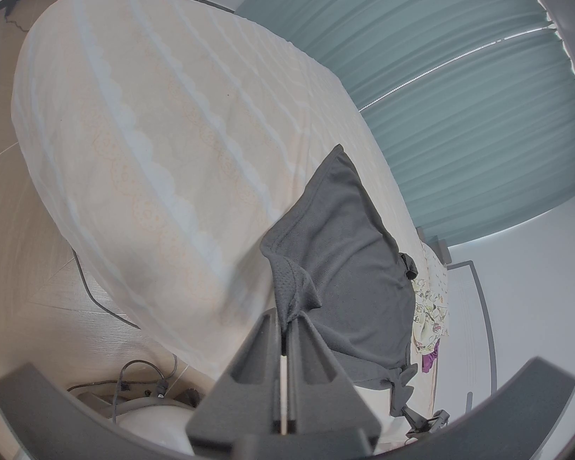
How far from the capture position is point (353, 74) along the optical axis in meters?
1.186

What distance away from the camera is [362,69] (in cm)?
113.3

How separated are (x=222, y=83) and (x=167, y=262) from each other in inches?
7.93

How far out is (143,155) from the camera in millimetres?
97

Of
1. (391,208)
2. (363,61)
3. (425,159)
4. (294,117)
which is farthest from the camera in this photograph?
(425,159)

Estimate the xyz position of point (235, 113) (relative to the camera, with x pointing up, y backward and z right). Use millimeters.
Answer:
(125, -172, -56)

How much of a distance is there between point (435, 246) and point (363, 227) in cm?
198.8

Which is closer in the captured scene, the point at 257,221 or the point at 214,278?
the point at 214,278

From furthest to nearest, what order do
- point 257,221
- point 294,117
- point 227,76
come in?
1. point 294,117
2. point 227,76
3. point 257,221

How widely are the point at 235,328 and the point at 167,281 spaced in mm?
61

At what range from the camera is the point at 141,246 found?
9.4 cm

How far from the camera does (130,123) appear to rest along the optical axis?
0.090 m

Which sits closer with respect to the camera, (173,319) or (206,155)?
(173,319)

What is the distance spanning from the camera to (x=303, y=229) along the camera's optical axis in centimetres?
19.3

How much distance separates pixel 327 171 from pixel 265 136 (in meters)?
0.120

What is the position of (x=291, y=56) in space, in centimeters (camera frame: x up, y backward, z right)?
(51.9, -41.6, 1.7)

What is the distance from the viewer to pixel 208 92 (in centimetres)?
14.9

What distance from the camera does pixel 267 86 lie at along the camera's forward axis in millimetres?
244

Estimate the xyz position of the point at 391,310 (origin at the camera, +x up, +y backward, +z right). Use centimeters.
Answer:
(-17.4, -34.8, 22.2)

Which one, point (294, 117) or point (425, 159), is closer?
point (294, 117)

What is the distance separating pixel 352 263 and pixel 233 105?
0.261 meters

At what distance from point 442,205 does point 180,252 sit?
6.973 feet

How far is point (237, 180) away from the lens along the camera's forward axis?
0.500 ft
